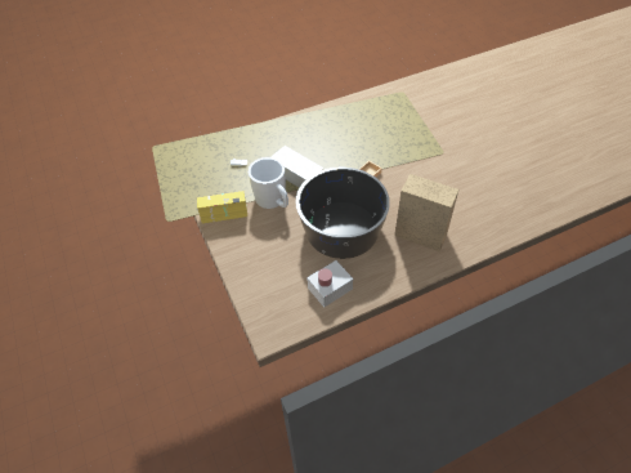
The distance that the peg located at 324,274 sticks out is 0.8 inches.
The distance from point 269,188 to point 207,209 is 4.9 inches.
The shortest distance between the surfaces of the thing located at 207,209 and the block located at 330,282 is 8.2 inches.
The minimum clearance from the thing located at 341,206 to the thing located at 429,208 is 0.7 inches.
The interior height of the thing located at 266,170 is 3.0 inches.
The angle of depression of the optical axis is 52°.
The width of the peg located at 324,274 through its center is 1.0 inches.
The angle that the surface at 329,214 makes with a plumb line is 90°.
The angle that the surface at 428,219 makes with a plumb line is 0°.
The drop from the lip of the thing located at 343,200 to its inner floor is 3.2 inches.
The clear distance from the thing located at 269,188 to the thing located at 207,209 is 0.7 inches.
